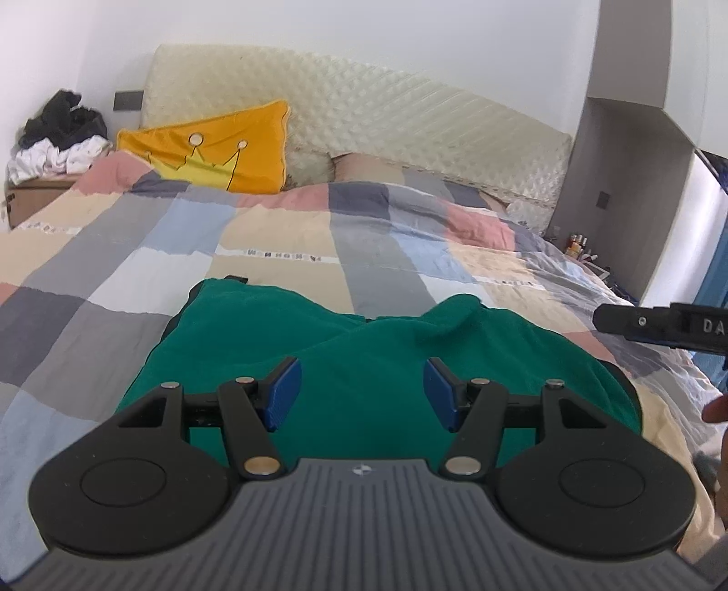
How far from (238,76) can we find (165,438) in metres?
1.289

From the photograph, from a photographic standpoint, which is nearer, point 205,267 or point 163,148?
point 205,267

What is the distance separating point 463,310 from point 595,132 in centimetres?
149.8

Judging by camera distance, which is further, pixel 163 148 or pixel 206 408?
pixel 163 148

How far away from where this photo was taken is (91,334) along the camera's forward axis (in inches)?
12.83

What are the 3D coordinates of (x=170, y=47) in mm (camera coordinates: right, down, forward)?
(-731, -913, 907)

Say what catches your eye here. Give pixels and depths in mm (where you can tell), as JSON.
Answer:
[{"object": "checked bed", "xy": [282, 237], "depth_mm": 723}, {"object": "green garment", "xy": [364, 363]}]

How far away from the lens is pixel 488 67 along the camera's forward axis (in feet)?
3.723

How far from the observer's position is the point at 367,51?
107.3 centimetres

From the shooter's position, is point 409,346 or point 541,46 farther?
point 541,46

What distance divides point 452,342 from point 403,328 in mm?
71

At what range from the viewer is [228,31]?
0.959 meters

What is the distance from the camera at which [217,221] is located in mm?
710

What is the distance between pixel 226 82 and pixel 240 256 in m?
0.829

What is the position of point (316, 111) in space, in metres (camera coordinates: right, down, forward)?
(-0.165, -0.620, 1.098)

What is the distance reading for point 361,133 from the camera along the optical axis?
3.780 feet

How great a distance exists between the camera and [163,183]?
0.805 m

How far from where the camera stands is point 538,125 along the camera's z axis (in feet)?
3.975
